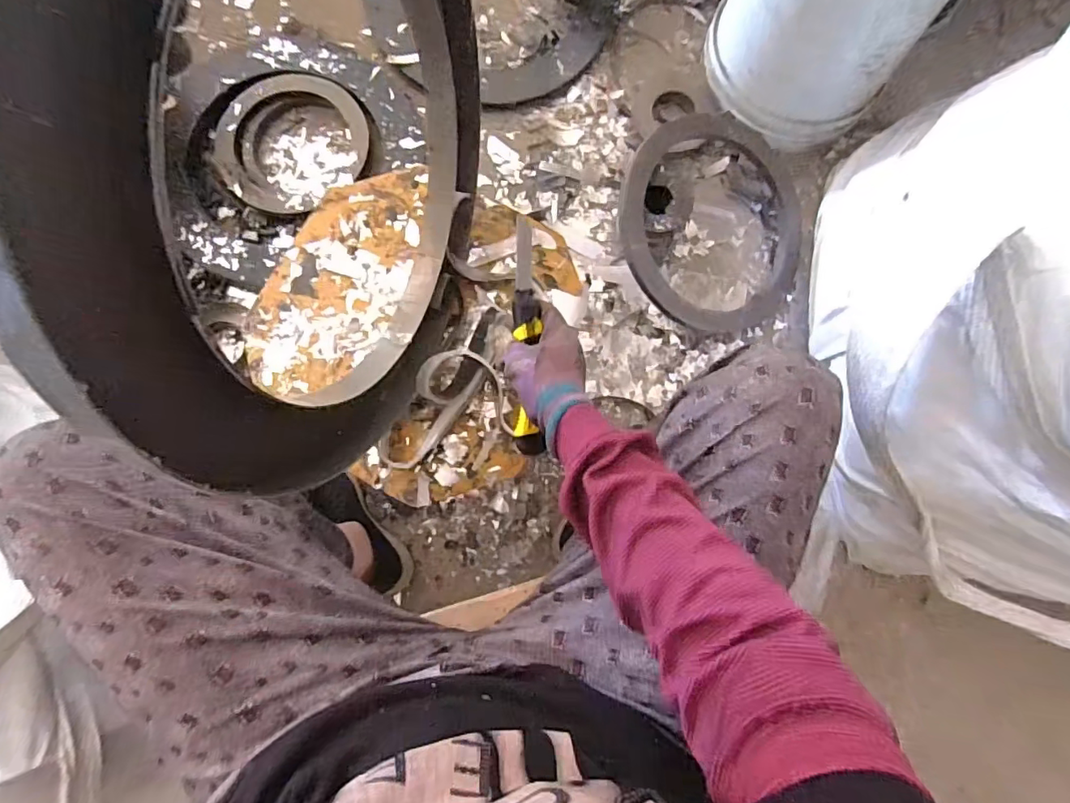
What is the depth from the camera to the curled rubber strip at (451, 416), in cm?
56.5
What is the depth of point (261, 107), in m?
0.877
